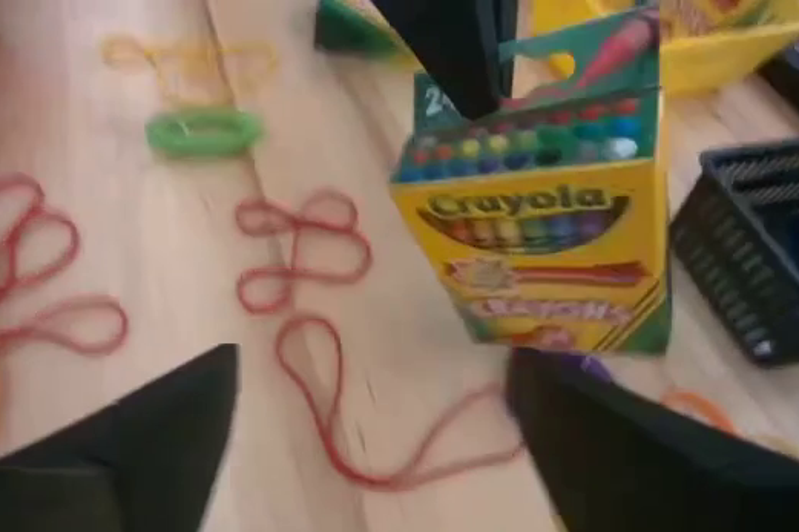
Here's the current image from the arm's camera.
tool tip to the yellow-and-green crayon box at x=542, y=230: 7 cm
